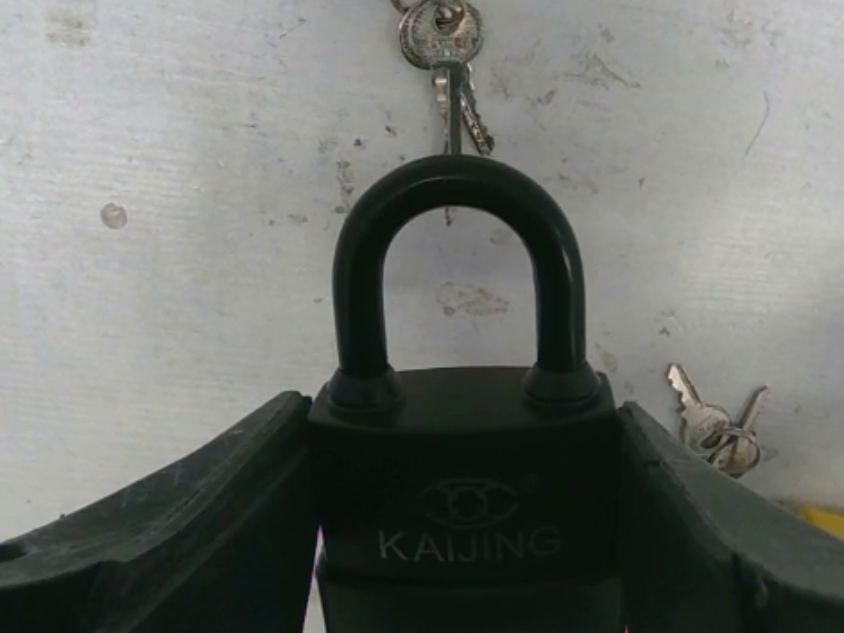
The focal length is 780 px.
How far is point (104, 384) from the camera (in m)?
0.227
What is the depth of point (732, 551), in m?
0.076
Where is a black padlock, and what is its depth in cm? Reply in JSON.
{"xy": [465, 458], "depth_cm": 12.5}
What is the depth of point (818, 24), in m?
0.217
